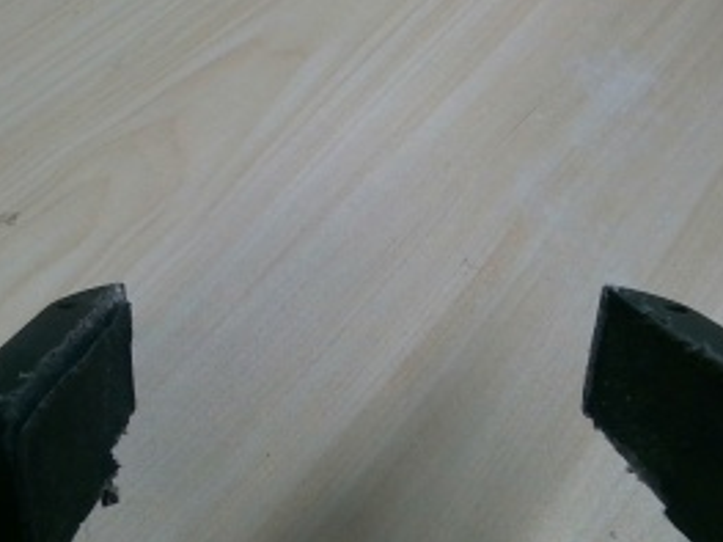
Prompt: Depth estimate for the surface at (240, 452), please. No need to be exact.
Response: about 15 cm

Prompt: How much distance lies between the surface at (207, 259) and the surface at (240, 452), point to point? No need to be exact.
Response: about 6 cm

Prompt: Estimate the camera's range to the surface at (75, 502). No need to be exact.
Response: about 8 cm

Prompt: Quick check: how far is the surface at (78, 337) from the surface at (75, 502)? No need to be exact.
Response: about 2 cm

